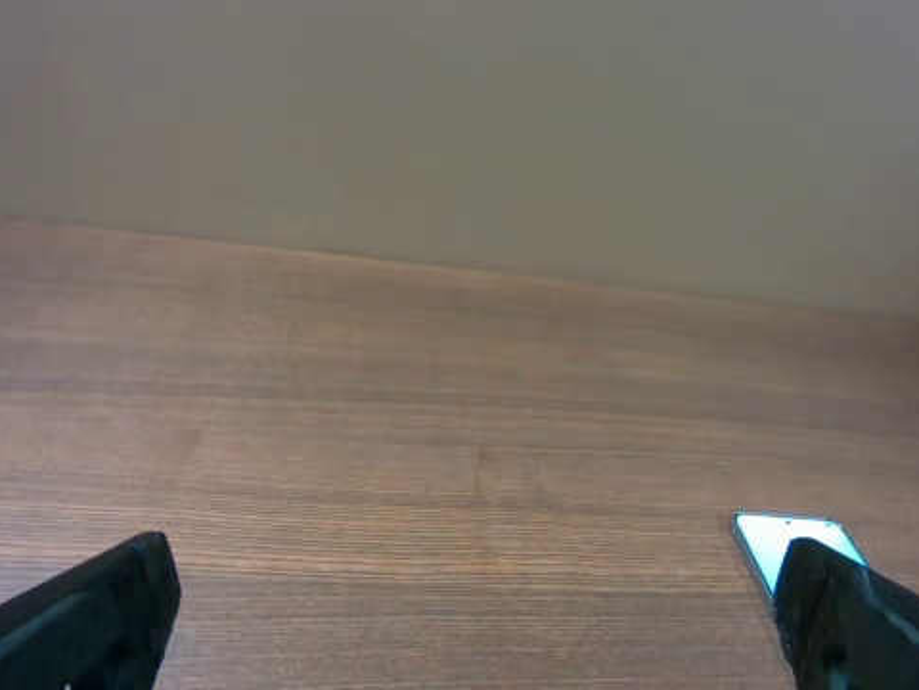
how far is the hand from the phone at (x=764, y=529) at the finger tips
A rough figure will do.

~32 centimeters

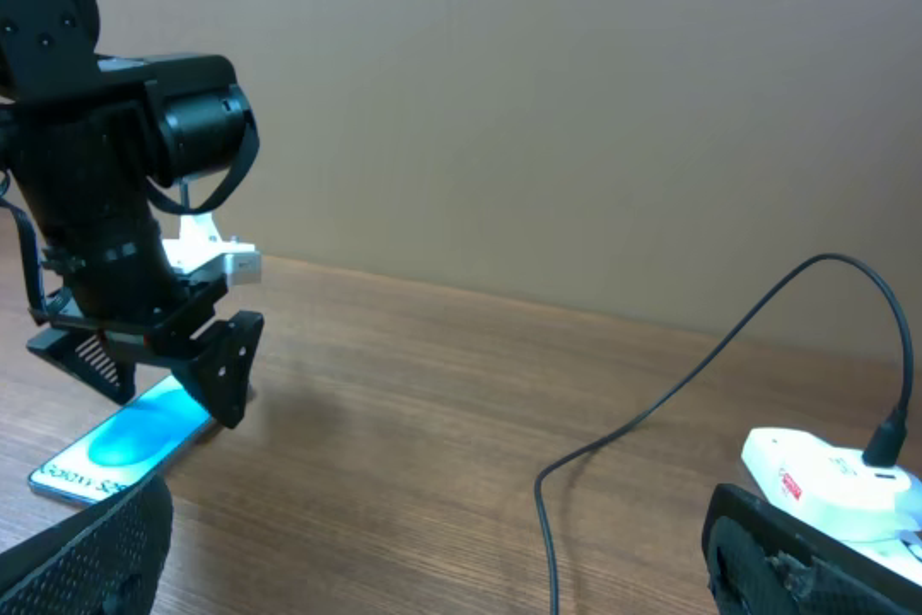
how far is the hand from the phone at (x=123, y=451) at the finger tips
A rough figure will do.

~34 centimeters

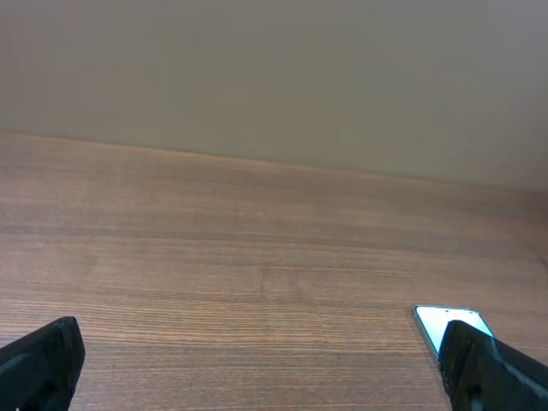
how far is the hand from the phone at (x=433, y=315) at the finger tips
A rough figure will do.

~32 centimeters

